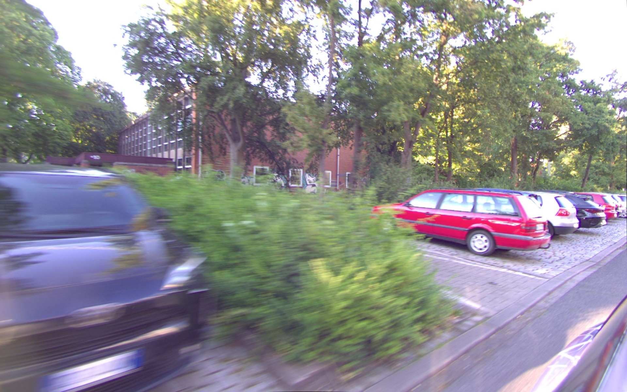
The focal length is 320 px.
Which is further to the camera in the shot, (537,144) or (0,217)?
(537,144)

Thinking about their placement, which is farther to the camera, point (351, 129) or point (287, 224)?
point (351, 129)

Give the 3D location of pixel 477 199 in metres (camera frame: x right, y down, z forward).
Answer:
(3.95, 0.16, 7.63)

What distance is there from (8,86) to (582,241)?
1449cm

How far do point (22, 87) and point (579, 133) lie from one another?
29.6m

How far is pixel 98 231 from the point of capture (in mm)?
2529

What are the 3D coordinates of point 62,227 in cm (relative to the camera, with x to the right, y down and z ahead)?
(-182, 25, 239)

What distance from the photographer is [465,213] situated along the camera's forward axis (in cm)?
770

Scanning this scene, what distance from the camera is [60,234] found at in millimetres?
2324

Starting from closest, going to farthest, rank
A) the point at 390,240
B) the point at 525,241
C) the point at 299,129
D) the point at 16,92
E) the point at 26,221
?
the point at 26,221 → the point at 16,92 → the point at 525,241 → the point at 390,240 → the point at 299,129

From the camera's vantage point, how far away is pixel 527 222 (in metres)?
6.79

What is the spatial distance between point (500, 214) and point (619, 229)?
33.9 feet

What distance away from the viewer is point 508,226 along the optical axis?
23.0ft

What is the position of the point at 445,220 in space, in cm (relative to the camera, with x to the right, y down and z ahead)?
(338, 67, 805)

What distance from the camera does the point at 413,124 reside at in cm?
1698

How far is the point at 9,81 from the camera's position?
186 inches

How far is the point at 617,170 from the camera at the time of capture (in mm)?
35913

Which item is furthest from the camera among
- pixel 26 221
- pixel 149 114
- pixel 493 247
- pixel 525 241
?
pixel 149 114

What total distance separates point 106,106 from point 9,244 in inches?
176

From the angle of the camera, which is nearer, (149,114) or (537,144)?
(149,114)

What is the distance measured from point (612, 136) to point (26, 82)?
28848 mm

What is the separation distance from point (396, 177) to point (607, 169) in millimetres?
38129

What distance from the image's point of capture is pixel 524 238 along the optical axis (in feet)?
22.2
